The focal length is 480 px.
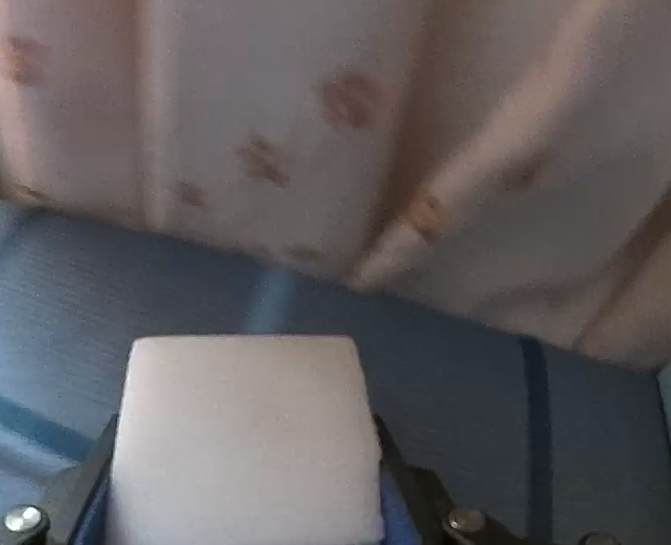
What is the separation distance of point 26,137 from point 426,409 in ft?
0.581

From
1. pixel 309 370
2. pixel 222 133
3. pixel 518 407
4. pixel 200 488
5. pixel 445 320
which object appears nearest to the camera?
pixel 200 488

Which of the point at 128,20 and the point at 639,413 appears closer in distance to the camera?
the point at 128,20

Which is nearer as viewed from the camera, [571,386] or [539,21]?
[539,21]

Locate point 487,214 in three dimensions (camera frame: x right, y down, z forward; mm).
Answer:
(52, -20, 156)

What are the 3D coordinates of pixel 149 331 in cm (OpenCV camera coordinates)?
(-6.3, 2.0, 15.3)

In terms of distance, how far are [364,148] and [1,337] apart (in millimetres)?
138

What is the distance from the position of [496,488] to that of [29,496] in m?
0.145

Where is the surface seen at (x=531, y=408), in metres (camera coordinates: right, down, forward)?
(0.077, 0.050, 0.168)

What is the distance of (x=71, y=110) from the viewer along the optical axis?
0.458 ft

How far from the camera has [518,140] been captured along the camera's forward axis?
0.128 m

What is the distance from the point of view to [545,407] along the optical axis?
170mm

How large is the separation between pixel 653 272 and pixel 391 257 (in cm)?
11.6

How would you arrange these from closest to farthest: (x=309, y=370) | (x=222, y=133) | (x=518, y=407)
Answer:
(x=309, y=370), (x=222, y=133), (x=518, y=407)

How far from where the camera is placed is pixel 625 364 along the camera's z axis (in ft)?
0.675

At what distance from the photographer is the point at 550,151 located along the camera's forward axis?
0.437ft

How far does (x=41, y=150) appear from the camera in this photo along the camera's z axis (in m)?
0.153

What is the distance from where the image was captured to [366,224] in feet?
0.574

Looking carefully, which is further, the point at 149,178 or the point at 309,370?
the point at 149,178

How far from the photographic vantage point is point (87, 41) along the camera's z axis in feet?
0.396

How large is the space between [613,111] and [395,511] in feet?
0.402

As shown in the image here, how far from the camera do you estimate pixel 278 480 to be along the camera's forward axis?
0.090m

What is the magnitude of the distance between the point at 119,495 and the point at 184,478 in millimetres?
14
